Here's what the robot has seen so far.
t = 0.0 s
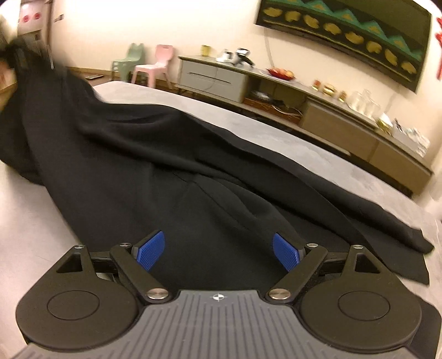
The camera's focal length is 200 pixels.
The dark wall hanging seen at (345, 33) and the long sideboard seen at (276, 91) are 0.79 metres apart.
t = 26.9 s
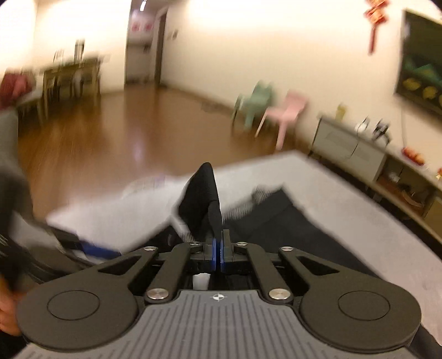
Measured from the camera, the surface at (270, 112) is 1.96 metres away.
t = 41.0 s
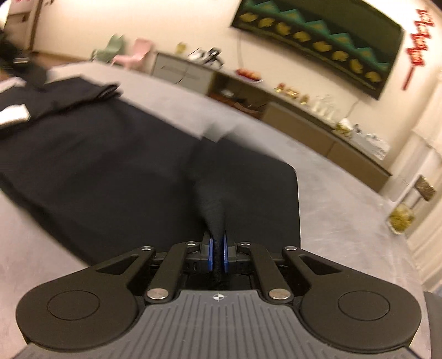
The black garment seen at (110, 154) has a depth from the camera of 0.23 metres.
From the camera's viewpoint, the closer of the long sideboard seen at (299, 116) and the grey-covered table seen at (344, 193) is the grey-covered table.
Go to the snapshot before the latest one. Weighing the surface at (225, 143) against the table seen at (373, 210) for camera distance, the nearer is the table seen at (373, 210).
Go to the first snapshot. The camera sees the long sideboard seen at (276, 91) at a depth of 1.52 metres.
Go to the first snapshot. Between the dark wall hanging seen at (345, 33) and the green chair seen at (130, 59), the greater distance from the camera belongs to the green chair.
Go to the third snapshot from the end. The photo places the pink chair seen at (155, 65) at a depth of 1.87 metres.
